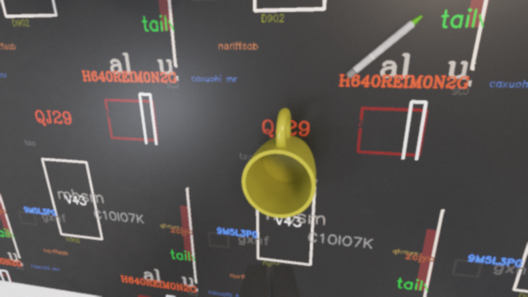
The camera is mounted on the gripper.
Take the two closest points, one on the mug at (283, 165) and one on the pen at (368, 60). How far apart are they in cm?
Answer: 6.9
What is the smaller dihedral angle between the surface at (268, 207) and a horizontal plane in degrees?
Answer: 88
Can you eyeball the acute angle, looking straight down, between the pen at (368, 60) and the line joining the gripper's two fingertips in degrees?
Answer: 42
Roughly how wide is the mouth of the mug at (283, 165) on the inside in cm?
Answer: 6.5
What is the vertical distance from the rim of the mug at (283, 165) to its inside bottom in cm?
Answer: 6.6
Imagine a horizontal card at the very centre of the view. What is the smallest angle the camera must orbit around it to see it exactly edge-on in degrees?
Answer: 68
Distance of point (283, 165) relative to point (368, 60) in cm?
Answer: 14.5
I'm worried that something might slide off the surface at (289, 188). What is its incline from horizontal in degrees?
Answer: 82
